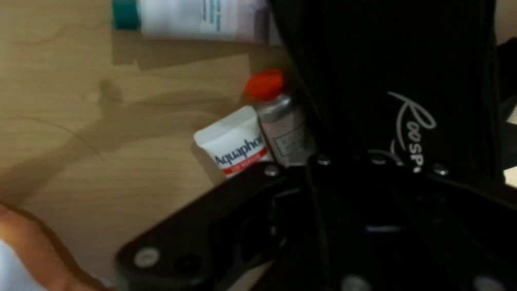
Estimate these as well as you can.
Question: If the green cap seen at (125, 4) had to be moved to sit on the centre marker, should it go left or right?
A) left B) right
Answer: B

Question: If you guide a person sharing the camera's view toward the plush dog toy by clock directions, with 12 straight ahead, is it closer to 9 o'clock or 3 o'clock?
A) 9 o'clock B) 3 o'clock
Answer: A

Question: Looking through the camera, which side of the plush dog toy does the tube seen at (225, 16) sit on, left or right?
A) right B) left
Answer: A

Question: Turn the image upside down: which of the green cap seen at (125, 4) or the plush dog toy would now appear lower?
A) the green cap B) the plush dog toy
Answer: A

Question: If a sideways scanning beam hits the orange-red cap seen at (264, 88) after the green cap seen at (125, 4), is it travelling toward the right or left?
A) right B) left
Answer: A

Question: If the photo were read like a map with north at the top, which of the green cap seen at (125, 4) or the orange-red cap seen at (264, 88) would be further north?
A) the green cap B) the orange-red cap
Answer: A

